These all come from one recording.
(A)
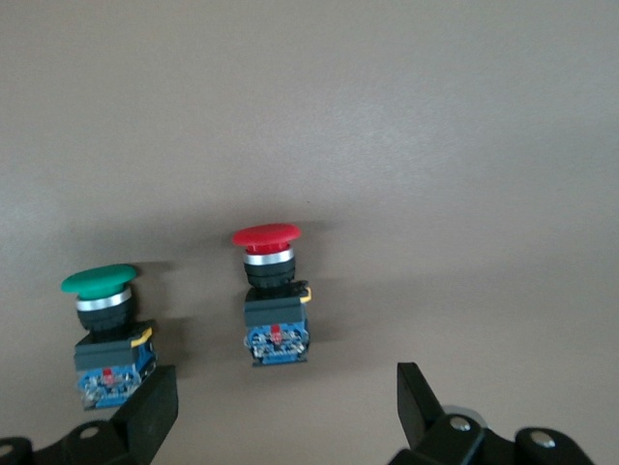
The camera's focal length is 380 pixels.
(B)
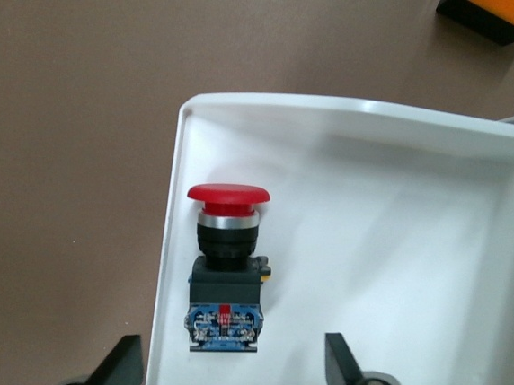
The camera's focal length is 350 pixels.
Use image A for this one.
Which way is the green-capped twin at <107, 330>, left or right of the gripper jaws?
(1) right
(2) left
(2) left
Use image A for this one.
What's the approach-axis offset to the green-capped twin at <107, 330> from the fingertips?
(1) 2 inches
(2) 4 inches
(1) 2 inches
